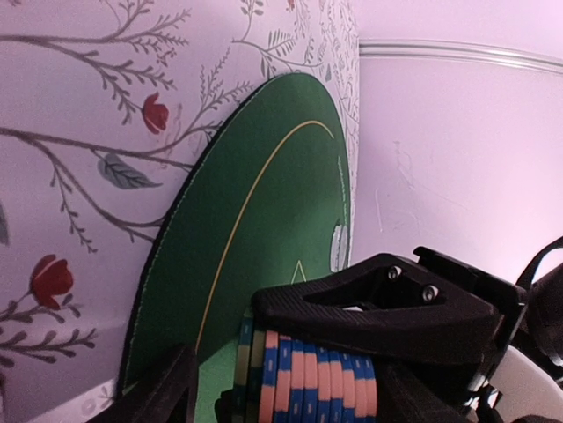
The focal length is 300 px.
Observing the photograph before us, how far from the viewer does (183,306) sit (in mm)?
95

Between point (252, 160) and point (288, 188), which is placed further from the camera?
point (288, 188)

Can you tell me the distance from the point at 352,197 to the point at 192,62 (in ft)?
1.410

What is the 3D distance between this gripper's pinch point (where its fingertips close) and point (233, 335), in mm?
42

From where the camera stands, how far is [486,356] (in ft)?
0.274

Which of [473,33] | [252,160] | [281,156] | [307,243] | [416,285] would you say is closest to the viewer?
[416,285]

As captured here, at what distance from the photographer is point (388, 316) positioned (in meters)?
0.079

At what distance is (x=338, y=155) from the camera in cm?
33.1

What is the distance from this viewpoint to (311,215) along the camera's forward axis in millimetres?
241

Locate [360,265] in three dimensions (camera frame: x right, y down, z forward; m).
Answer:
(0.034, 0.024, 0.120)

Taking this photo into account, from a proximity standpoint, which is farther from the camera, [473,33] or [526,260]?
[526,260]

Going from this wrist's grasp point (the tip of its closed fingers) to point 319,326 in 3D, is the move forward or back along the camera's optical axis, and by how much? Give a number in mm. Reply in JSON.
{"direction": "back", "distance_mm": 19}

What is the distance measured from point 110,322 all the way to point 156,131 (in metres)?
0.055

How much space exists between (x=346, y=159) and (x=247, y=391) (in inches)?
13.77

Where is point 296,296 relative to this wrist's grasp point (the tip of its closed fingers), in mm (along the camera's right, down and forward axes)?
(5, -25, -6)

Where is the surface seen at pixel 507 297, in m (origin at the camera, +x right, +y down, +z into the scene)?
(0.089, 0.035, 0.090)

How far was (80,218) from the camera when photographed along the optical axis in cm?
5.9

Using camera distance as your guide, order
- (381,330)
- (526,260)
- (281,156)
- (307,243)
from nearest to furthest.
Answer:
(381,330)
(281,156)
(307,243)
(526,260)

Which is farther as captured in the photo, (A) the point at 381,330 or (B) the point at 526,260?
(B) the point at 526,260

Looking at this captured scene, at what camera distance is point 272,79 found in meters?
0.149

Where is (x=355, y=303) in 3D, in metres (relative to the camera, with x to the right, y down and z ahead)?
(0.032, 0.039, 0.116)

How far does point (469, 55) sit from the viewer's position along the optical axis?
482 mm

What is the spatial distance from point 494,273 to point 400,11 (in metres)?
0.546

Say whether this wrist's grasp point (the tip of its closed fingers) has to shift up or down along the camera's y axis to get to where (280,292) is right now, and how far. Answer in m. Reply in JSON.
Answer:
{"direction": "up", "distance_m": 0.026}

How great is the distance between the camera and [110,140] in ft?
0.214

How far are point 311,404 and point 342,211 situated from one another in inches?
13.30

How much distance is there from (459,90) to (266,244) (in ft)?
1.911
